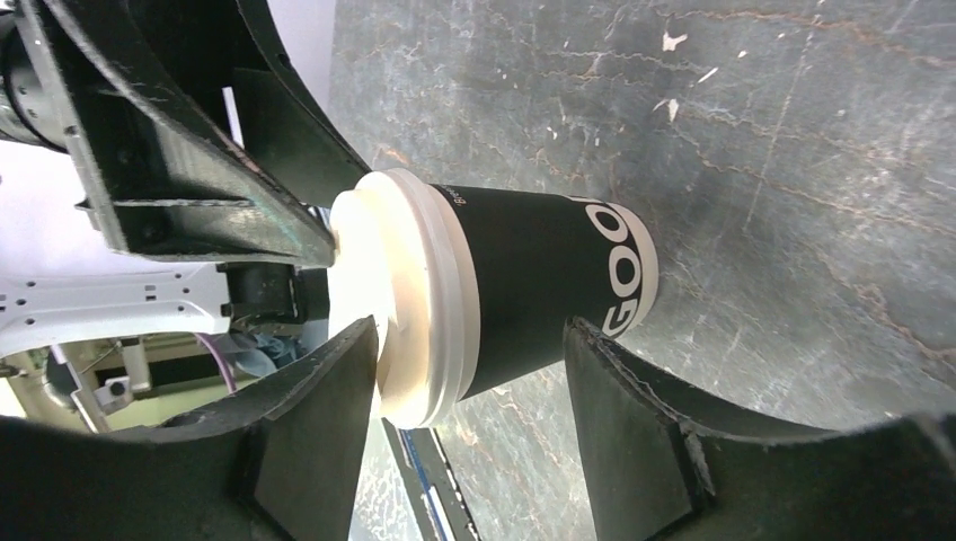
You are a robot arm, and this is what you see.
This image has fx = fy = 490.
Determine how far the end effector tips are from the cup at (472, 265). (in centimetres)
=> 2.2 cm
